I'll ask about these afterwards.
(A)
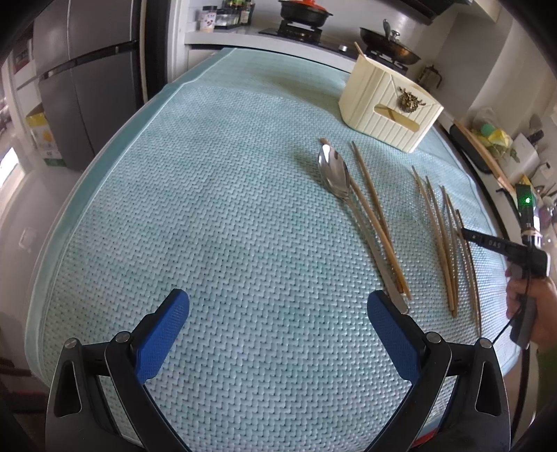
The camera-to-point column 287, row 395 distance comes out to 0.119 m.
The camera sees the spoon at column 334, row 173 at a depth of 0.225 m.
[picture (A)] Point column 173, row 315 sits 0.090 m from the camera.
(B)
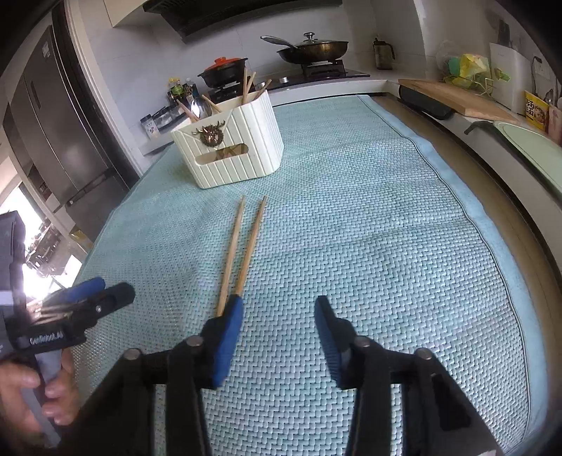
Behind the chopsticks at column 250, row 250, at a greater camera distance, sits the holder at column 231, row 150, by 0.076 m.
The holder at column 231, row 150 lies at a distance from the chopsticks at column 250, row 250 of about 0.176 m.
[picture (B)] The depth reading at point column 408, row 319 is 0.147 m.
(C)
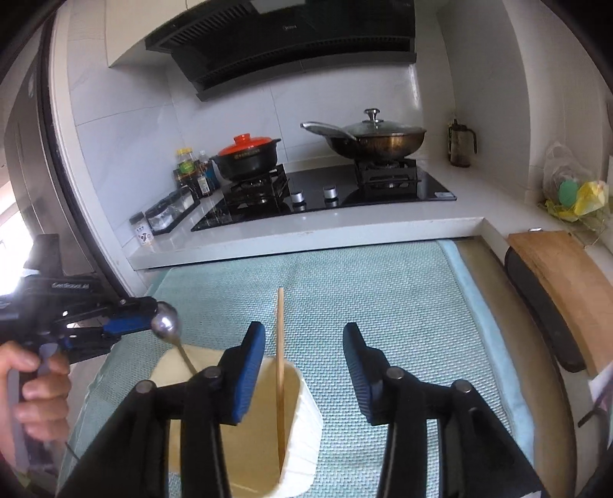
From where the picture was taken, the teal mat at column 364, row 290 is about 0.408 m away.
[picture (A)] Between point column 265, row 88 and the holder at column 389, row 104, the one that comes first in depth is the holder at column 389, row 104.
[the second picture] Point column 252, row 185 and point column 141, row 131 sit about 0.841 m from each other.
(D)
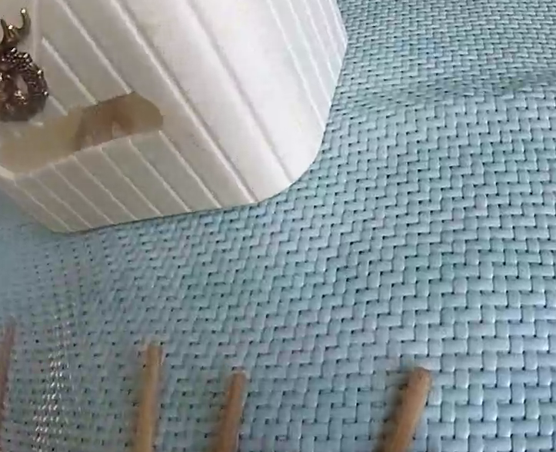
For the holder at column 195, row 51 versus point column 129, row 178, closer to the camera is the holder at column 195, row 51.
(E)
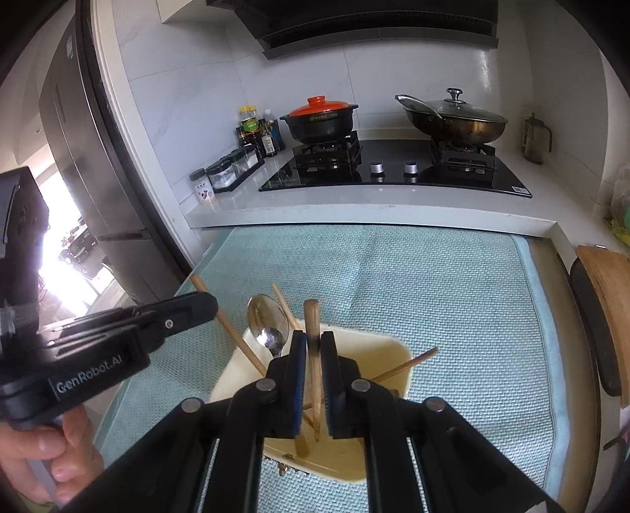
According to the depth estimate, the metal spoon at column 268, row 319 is 0.223 m from the camera.
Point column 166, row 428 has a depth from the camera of 0.053 m.
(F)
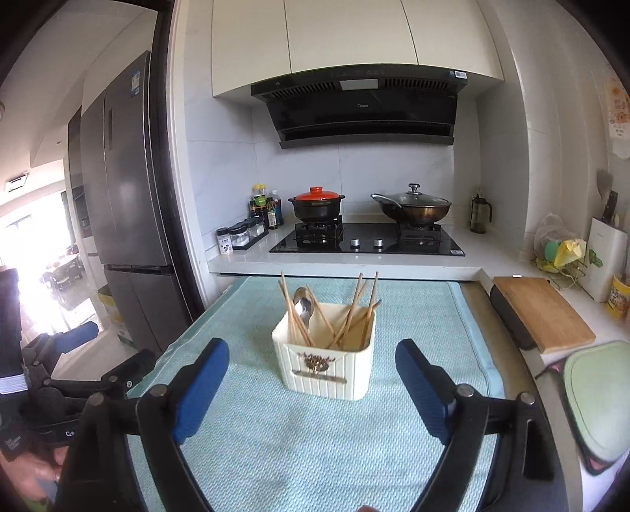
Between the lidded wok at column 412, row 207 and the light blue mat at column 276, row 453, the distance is 0.850 m.
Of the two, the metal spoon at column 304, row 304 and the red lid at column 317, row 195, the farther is the red lid.
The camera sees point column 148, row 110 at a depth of 0.635 m.
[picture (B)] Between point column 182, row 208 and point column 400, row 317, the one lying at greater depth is point column 182, row 208.
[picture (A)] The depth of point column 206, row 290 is 0.148 m.
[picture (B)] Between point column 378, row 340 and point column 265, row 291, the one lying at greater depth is point column 265, row 291.
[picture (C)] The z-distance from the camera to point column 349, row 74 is 0.701 m.
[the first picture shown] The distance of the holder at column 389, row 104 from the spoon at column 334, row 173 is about 0.195 m.
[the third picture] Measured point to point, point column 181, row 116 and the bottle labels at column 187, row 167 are 0.302 m apart.
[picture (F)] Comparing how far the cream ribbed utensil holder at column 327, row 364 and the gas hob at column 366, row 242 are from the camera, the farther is the gas hob.
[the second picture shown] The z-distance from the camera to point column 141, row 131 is 0.760 m.
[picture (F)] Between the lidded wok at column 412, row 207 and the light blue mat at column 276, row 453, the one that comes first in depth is the light blue mat.
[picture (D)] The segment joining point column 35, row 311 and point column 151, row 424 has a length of 0.108 m.
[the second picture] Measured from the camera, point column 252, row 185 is 0.342 m away.
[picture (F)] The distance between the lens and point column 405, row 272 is 0.740 m.
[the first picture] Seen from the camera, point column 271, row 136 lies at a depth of 0.264 m.
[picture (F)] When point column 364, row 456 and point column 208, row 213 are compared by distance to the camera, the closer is point column 364, row 456.
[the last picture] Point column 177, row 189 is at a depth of 0.758 m.
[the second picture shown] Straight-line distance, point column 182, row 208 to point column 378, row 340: 0.361 m.
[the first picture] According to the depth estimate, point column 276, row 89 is 0.358 m from the camera.
